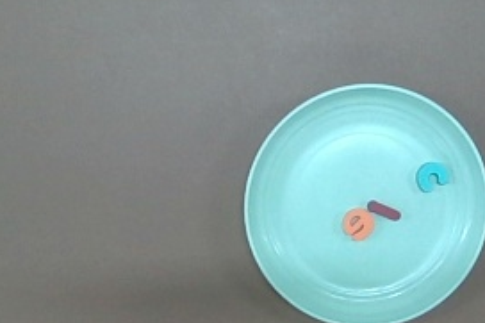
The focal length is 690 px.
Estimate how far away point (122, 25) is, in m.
0.56
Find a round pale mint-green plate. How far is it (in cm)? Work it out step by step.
Location: (352, 147)
Edge pixels: (280, 293), (454, 118)
Span in the image = √((454 - 280)² + (293 - 118)²) = 247 px
Real span ≈ 19.7 cm
Distance = focal length · real span / span in the image = 690 · 19.7 / 247 = 55.0 cm
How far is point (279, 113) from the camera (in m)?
0.57
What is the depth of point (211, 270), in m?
0.59
